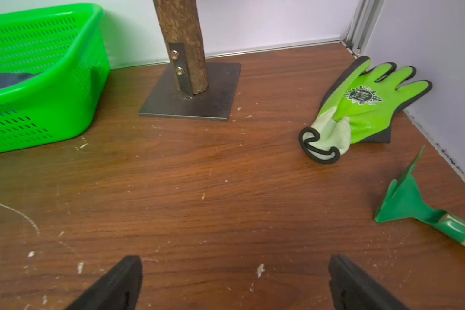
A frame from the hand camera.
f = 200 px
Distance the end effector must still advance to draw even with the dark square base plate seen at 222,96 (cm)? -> 27.5 centimeters
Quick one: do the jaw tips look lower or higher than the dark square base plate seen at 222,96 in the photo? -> lower
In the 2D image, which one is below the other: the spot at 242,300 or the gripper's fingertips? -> the spot at 242,300
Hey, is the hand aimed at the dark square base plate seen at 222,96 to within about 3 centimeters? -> yes
